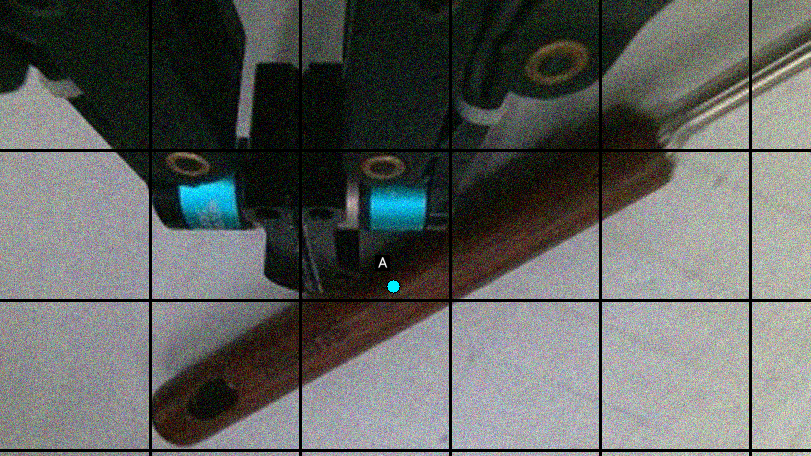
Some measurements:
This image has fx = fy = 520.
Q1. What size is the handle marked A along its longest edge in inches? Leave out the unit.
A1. 5.0

